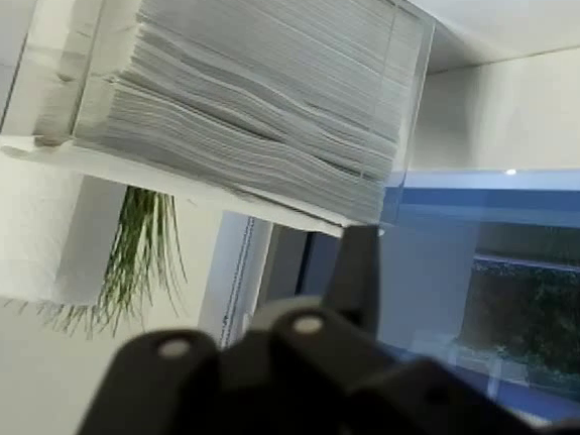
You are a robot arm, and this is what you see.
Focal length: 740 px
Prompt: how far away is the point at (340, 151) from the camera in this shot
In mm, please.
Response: The point at (340, 151) is at a depth of 553 mm.

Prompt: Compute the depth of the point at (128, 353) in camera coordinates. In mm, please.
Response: Measured from the camera, the point at (128, 353) is 114 mm away.

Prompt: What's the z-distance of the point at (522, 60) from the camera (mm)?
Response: From where the picture was taken, the point at (522, 60) is about 630 mm away.

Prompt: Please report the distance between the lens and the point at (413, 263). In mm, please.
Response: The depth of the point at (413, 263) is 1242 mm.

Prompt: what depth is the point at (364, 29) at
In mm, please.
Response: Seen from the camera, the point at (364, 29) lies at a depth of 554 mm.

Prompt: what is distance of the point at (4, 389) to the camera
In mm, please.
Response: The camera sees the point at (4, 389) at a depth of 1296 mm.

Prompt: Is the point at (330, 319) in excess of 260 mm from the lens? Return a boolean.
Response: False

